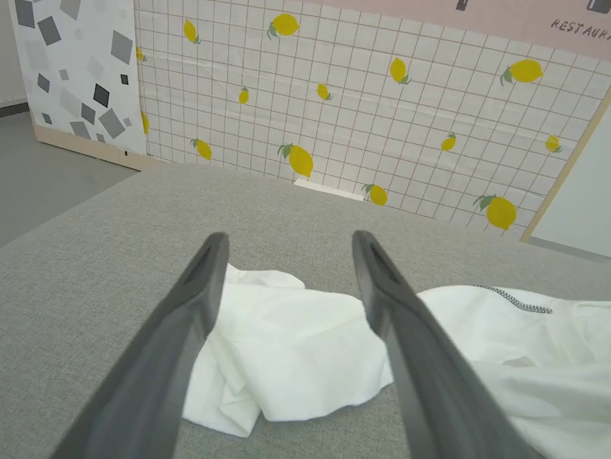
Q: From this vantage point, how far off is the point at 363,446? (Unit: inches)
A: 7.6 inches
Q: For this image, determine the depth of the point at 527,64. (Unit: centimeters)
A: 75.0 centimeters
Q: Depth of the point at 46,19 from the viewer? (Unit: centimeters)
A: 92.5 centimeters
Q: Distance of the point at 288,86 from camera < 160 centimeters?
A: Yep
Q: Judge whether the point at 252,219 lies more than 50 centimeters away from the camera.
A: Nope
